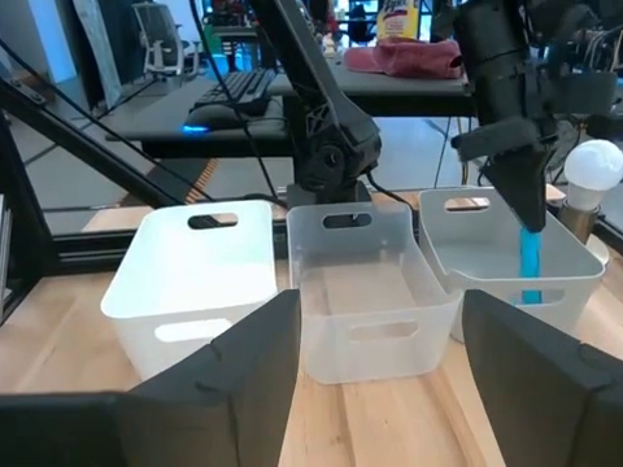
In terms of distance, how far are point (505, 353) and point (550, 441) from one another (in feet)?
0.060

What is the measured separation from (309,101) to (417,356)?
0.981ft

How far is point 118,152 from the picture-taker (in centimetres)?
82.1

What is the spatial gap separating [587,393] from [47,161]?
13.037 ft

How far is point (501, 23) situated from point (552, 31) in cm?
3.9

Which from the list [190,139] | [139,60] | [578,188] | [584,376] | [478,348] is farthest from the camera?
[139,60]

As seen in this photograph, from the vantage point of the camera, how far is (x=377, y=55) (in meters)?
0.884

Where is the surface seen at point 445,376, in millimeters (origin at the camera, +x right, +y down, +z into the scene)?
(118, 125, 358)

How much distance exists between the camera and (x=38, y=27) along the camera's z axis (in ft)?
14.057

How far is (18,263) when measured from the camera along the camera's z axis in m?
0.500

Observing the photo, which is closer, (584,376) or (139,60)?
(584,376)

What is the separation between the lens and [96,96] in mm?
4684

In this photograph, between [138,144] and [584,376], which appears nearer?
[584,376]

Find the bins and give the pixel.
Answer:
[362, 305]

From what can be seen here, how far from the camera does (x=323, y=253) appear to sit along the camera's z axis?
0.514 meters

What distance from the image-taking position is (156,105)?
996 mm

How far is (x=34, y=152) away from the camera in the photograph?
353.9cm

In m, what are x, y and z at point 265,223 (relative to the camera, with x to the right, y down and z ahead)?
(-0.052, -0.011, 0.498)
